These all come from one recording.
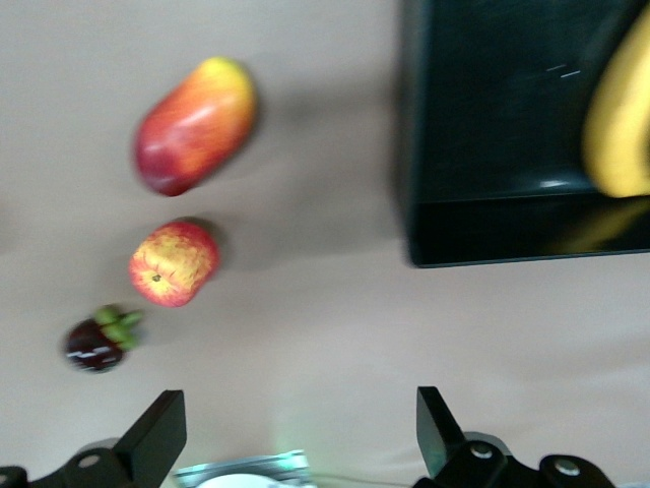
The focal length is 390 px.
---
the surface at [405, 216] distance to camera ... 29.6cm
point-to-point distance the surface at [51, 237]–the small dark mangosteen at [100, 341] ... 11.3cm
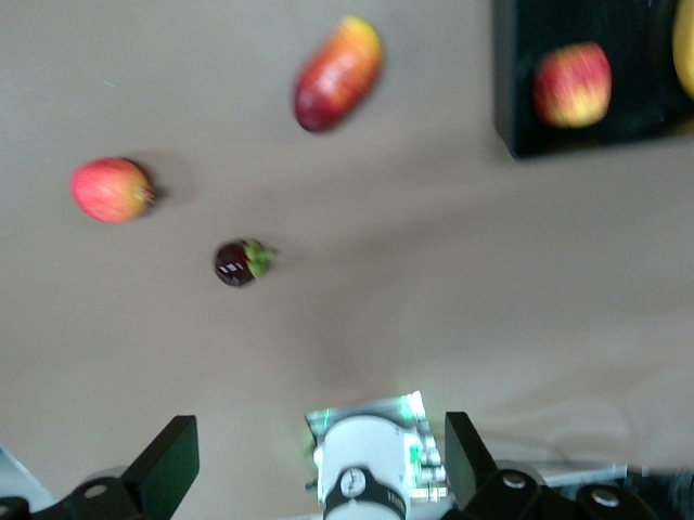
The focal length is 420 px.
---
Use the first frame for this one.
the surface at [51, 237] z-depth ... 38.2cm
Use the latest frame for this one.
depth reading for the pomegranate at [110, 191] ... 47.1cm
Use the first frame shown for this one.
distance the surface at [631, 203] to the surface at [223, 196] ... 39.0cm
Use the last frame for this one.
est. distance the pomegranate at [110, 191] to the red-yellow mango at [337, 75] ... 28.5cm
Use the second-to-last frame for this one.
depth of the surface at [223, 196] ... 37.4cm
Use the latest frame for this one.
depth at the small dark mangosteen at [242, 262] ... 51.8cm
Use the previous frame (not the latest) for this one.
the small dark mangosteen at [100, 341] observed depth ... 39.9cm
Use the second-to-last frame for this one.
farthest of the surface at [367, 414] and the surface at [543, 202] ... the surface at [367, 414]
